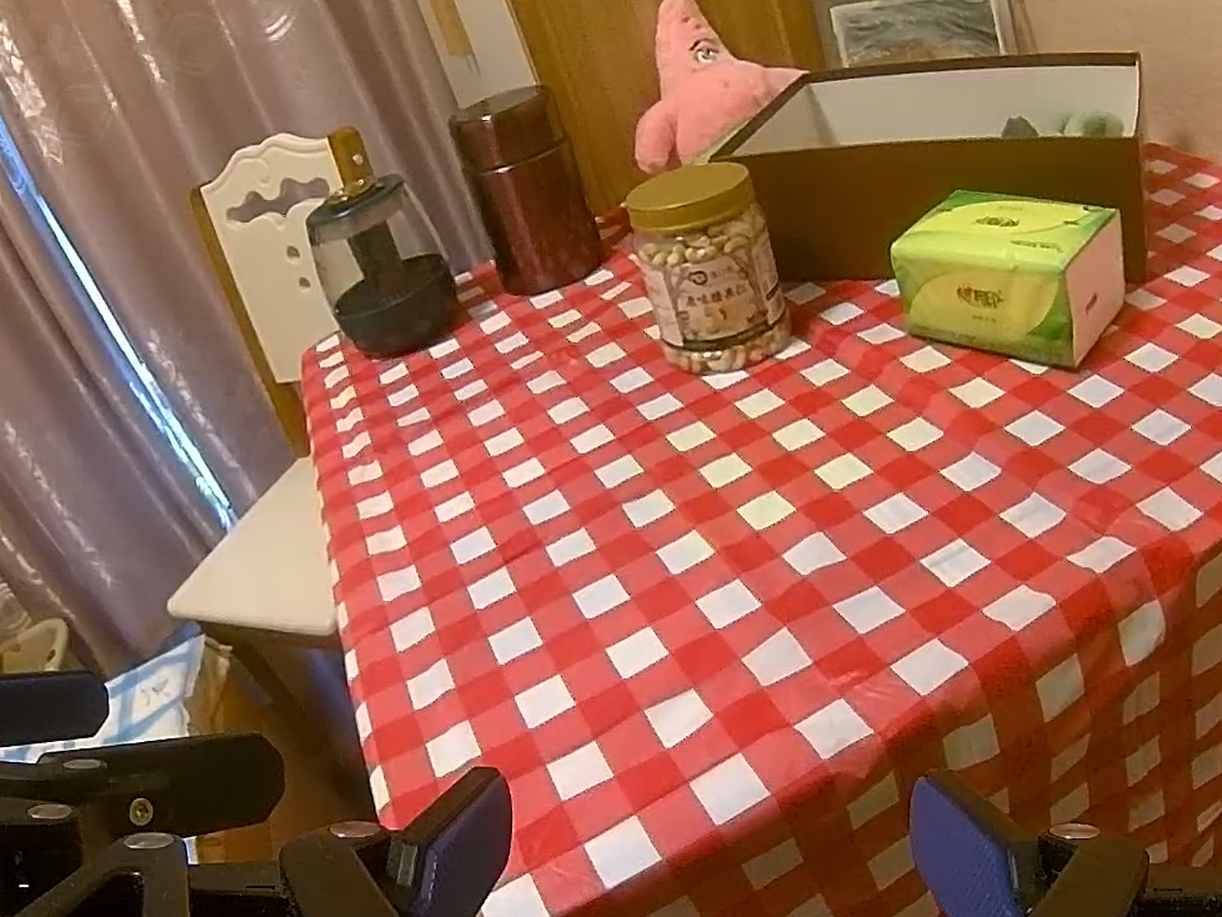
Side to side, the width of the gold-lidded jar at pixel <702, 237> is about 95 mm.
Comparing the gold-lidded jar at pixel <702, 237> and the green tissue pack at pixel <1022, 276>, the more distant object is the gold-lidded jar.
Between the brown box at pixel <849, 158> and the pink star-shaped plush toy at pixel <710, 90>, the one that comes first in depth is the brown box.
